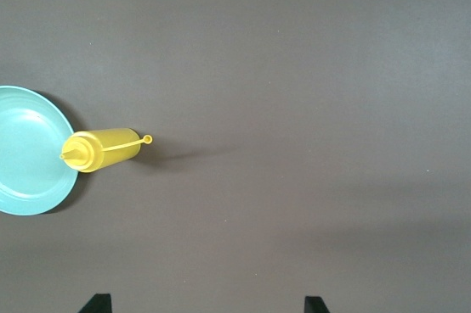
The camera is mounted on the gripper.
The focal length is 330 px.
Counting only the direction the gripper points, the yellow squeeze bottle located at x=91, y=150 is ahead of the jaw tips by 0.218 m.
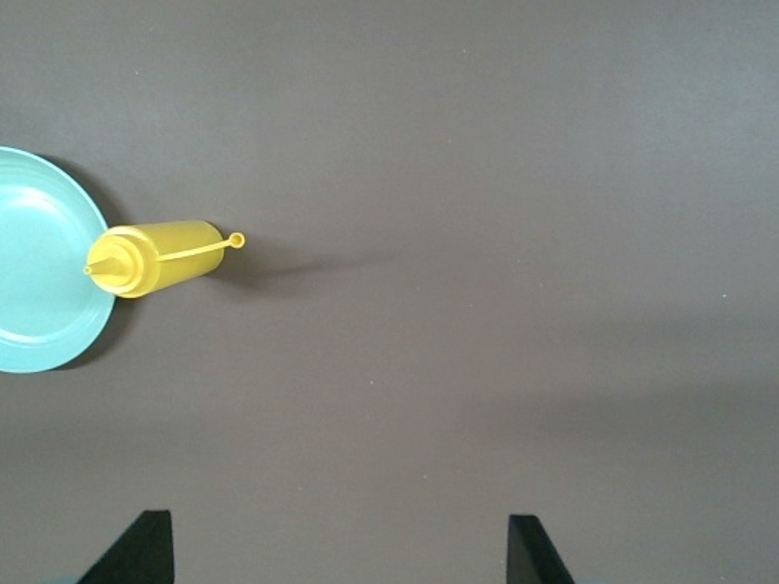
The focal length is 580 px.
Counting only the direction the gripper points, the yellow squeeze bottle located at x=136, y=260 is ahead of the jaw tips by 0.219 m.
